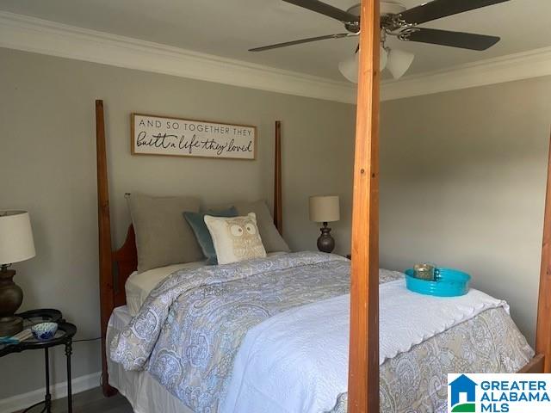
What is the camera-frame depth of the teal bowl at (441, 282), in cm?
208.0
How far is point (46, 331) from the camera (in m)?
2.11
